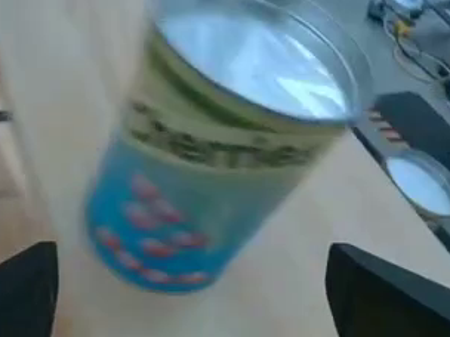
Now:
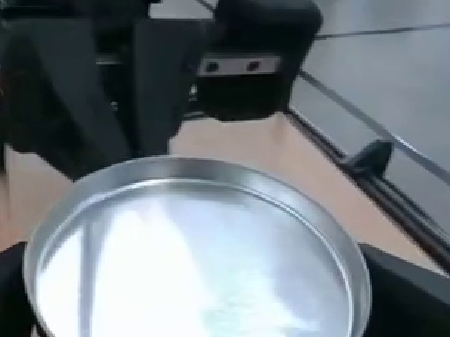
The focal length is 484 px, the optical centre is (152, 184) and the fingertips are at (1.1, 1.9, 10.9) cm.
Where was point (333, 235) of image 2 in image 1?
[350, 56]
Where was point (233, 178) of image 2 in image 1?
[288, 4]
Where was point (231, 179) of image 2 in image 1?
[287, 5]
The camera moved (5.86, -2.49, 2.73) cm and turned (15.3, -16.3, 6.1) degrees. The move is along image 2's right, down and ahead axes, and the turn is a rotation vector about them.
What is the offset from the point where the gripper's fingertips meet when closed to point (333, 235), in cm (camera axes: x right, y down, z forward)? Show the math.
In image 1: (350, 56)
Lens distortion: small
With the camera's turn undone = (350, 56) rotated by (-15.3, 16.3, -6.1) degrees = (513, 148)
Parallax in x = 513 - 333 = 180 px
Pixels from centre = 513 - 152 = 361 px
Depth = (focal length * move right - pixels from centre * move ahead) / parallax = (484 * 5.86 - 361 * 2.73) / 180 = (2836.24 - 985.53) / 180 = 1850.71 / 180 = 10.3 cm
Right of the camera = (x - centre x) * depth / focal length = (333 - 152) * 10.3 / 484 = 3.9 cm
Down from the camera = (y - centre y) * depth / focal length = (235 - 184) * 10.3 / 484 = 1.1 cm
From the fingertips = (right, down, depth) - fingertips = (3.9, 1.1, 10.3) - (1.1, 1.9, 10.9) = (2.8, -0.8, -0.6) cm
Between the fingers? maybe
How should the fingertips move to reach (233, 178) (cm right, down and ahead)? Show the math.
In image 1: (288, 4)
Lens distortion: small
With the camera's turn undone = (288, 4) rotated by (-15.3, 16.3, -6.1) degrees = (423, 107)
Parallax in x = 423 - 233 = 190 px
Pixels from centre = 423 - 152 = 271 px
Depth = (focal length * move right - pixels from centre * move ahead) / parallax = (484 * 5.86 - 271 * 2.73) / 190 = (2836.24 - 739.83) / 190 = 2096.41 / 190 = 11.0 cm
Right of the camera = (x - centre x) * depth / focal length = (233 - 152) * 11.0 / 484 = 1.8 cm
Down from the camera = (y - centre y) * depth / focal length = (178 - 184) * 11.0 / 484 = -0.1 cm
From the fingertips = (right, down, depth) - fingertips = (1.8, -0.1, 11.0) - (1.1, 1.9, 10.9) = (0.7, -2.0, 0.1) cm
Between the fingers? no
